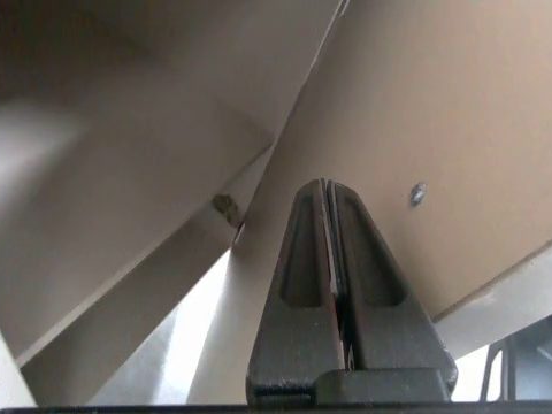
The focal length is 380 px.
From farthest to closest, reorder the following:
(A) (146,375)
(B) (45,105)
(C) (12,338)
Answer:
1. (A) (146,375)
2. (B) (45,105)
3. (C) (12,338)

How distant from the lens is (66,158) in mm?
388

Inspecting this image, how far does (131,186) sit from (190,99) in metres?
0.173

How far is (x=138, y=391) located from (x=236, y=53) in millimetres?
546

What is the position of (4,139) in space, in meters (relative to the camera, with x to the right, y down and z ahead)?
(-0.264, -0.065, 0.377)

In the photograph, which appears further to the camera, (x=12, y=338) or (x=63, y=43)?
(x=63, y=43)

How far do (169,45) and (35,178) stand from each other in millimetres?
254

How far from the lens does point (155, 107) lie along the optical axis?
478 mm

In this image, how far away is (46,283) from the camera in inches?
12.13

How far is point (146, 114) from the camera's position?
46.6cm

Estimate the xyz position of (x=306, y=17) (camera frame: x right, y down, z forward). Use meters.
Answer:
(0.034, -0.206, 0.405)

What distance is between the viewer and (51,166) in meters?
0.376

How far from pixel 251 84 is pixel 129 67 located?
0.165m

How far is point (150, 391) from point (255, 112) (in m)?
0.486

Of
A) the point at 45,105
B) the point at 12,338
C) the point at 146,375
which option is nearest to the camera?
the point at 12,338

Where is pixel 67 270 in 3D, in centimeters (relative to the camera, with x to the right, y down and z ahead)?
(-17.4, 5.4, 32.0)

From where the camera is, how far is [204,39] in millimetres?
480

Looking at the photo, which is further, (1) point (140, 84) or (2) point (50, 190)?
(1) point (140, 84)

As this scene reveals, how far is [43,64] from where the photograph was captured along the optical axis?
459 mm

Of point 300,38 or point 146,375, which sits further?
point 146,375

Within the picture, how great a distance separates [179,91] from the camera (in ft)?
1.681

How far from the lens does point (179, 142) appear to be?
1.498 ft

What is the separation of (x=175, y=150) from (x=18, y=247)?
0.620ft
